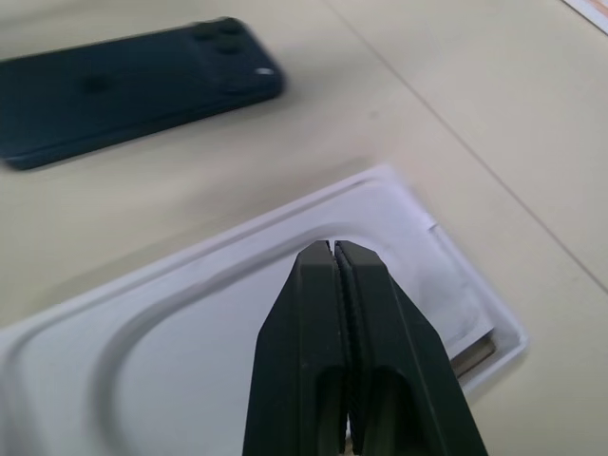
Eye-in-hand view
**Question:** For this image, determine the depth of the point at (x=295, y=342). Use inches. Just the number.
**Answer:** 2.4

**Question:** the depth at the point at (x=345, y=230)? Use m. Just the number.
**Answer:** 0.169

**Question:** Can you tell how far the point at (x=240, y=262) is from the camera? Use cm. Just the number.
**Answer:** 15.3

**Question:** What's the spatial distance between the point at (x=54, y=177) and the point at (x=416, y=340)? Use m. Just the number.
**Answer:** 0.188

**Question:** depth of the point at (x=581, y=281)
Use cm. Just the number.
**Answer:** 18.4

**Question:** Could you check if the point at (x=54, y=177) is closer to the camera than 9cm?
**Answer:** No.

